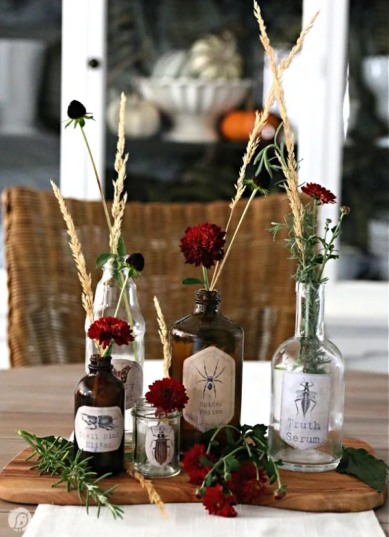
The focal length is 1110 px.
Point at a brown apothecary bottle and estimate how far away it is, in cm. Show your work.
Position in the image: (207, 367)
Edges: (201, 441), (206, 290)
Apparent size = √((206 − 201)² + (441 − 290)²) = 151 px
Physical size ≈ 17.7 cm
Depth = focal length × physical size ÷ apparent size = 1110 × 17.7 ÷ 151 = 130.1 cm
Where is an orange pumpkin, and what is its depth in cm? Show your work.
Position in the image: (246, 125)
Edges: (220, 125), (278, 125)
Apparent size = 278 − 220 = 58 px
Physical size ≈ 16.1 cm
Depth = focal length × physical size ÷ apparent size = 1110 × 16.1 ÷ 58 = 308.1 cm
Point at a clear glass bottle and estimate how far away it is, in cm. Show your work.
Position in the image: (306, 391)
Edges: (305, 470), (309, 285)
Apparent size = √((309 − 305)² + (470 − 285)²) = 185 px
Physical size ≈ 21.8 cm
Depth = focal length × physical size ÷ apparent size = 1110 × 21.8 ÷ 185 = 130.8 cm
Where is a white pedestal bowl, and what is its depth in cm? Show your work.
Position in the image: (194, 104)
Edges: (141, 93), (238, 104)
Apparent size = √((238 − 141)² + (104 − 93)²) = 98 px
Physical size ≈ 27.3 cm
Depth = focal length × physical size ÷ apparent size = 1110 × 27.3 ÷ 98 = 309.2 cm
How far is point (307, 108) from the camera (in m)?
2.990
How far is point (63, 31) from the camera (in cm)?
297.6
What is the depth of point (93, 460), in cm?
125.8
